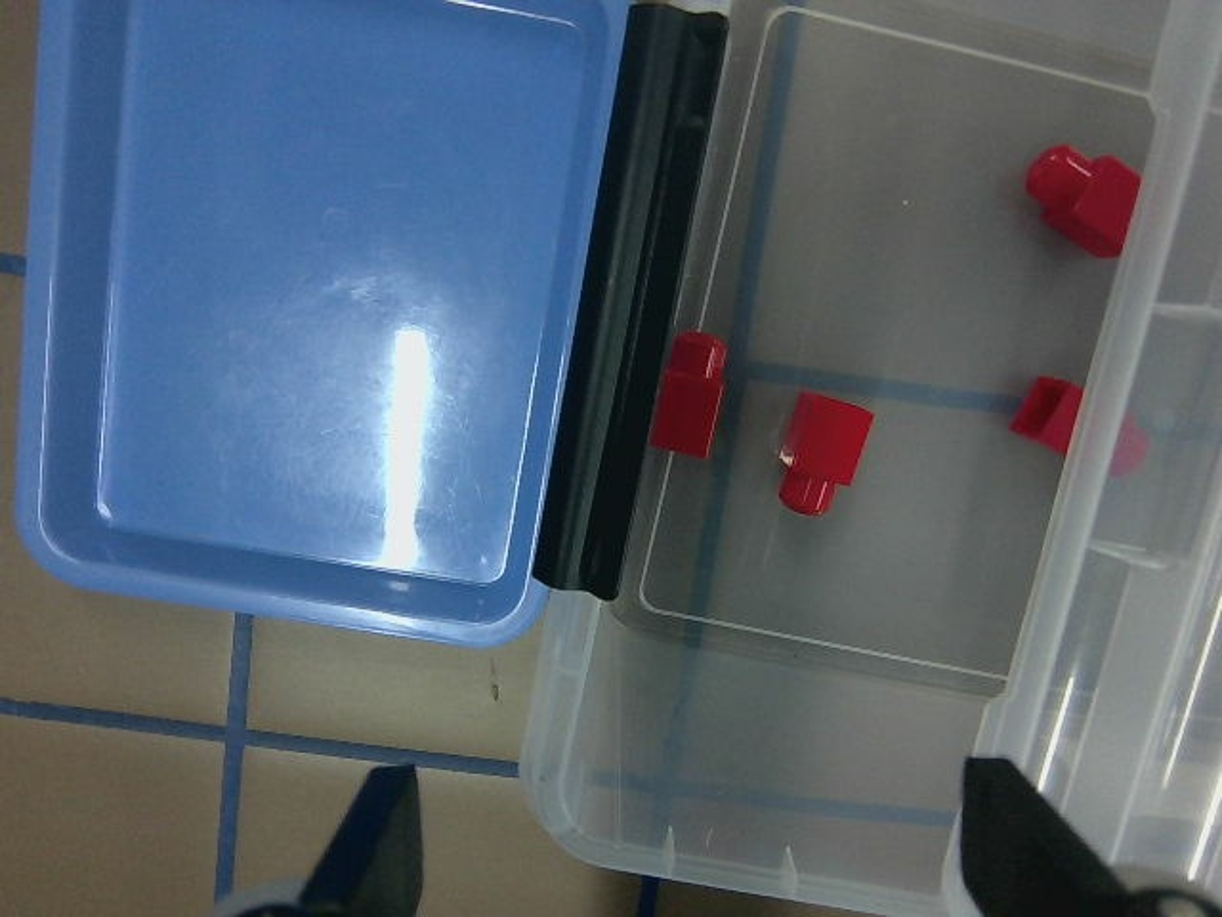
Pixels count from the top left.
How long is it, the red block at column 825, row 440? (in m) Roughly is fine. Answer in JSON.
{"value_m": 0.06}
Could you tell me the width of the red block at column 825, row 440? (in m) Roughly is fine. Answer in JSON.
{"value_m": 0.04}
